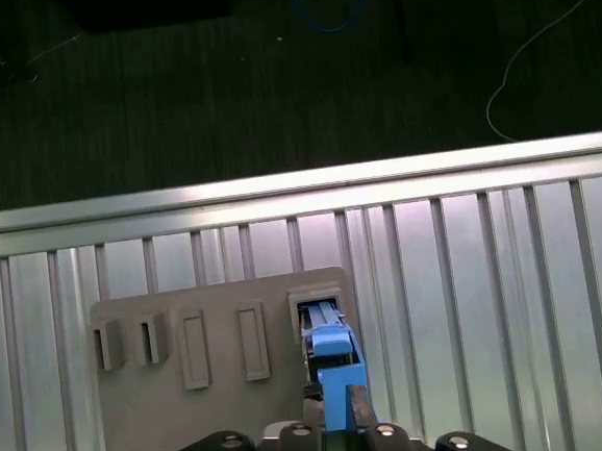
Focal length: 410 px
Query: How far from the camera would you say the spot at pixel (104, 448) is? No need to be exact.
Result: It's 33 centimetres away.
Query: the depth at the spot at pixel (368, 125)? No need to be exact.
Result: I'd say 116 centimetres.
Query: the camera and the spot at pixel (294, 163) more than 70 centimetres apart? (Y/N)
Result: Y
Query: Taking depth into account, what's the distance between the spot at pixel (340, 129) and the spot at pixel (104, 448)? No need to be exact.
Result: Estimated: 98 centimetres.
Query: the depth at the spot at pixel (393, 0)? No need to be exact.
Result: Looks like 119 centimetres.
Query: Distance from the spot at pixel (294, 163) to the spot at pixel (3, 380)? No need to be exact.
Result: Around 90 centimetres, point to point.
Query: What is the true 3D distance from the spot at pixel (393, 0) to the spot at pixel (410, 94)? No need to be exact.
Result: My estimate is 29 centimetres.
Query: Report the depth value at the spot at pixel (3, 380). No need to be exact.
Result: Somewhere near 33 centimetres.
